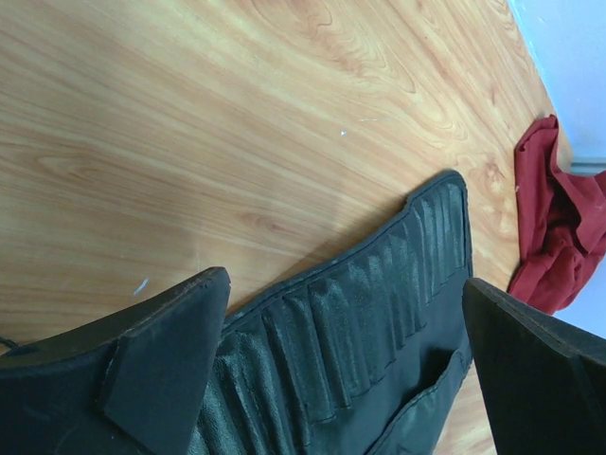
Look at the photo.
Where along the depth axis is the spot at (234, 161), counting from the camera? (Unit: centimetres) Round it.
17 centimetres from the camera.
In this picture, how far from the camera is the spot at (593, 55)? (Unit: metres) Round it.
Its depth is about 0.40 metres.
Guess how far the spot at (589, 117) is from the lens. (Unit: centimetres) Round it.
I'd estimate 53 centimetres.
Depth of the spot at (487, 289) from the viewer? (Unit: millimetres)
120 millimetres or so.
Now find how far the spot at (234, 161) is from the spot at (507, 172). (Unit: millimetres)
That's roughly 350 millimetres.
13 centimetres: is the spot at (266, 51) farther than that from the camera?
Yes
